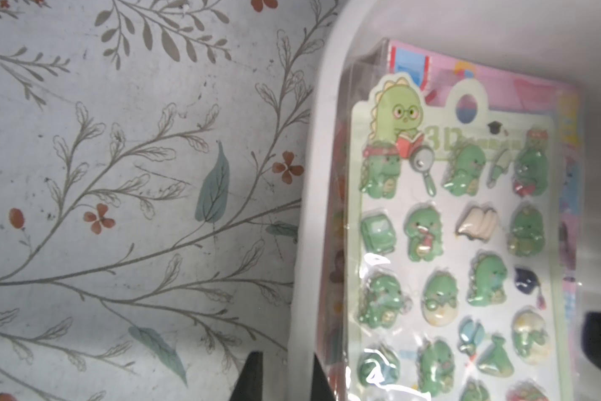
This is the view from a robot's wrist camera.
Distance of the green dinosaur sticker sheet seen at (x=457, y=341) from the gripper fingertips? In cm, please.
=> About 6.7 cm.
